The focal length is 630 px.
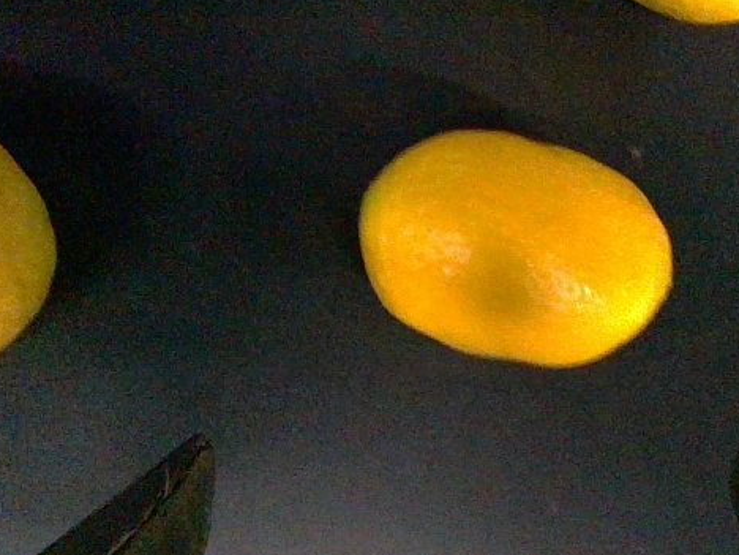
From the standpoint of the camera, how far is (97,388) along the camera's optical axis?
15.6 centimetres

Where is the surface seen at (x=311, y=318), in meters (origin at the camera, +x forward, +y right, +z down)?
(0.171, -0.015, 0.011)

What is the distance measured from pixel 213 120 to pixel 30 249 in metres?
0.06

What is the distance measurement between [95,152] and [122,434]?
69mm

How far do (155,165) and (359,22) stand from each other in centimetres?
6.9

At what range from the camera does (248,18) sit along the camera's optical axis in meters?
0.17

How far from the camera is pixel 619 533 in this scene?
184mm

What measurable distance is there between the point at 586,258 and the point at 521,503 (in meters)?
0.08

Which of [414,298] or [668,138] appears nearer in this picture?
[414,298]

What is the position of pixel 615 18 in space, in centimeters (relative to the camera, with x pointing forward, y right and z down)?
(20.2, 7.9, -8.4)

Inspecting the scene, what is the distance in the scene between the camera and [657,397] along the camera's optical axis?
7.52 inches

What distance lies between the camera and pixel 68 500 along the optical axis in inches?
5.98

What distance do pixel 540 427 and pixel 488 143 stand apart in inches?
3.43

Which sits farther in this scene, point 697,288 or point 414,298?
point 697,288

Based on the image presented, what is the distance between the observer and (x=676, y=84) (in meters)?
0.20

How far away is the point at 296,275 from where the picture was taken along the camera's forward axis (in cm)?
17.1

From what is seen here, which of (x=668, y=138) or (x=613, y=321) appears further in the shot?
(x=668, y=138)

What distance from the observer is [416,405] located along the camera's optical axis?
17.5 centimetres

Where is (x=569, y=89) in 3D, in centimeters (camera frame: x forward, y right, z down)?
(19.5, 6.2, -5.8)

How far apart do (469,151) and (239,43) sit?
0.237ft

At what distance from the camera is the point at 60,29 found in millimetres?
163
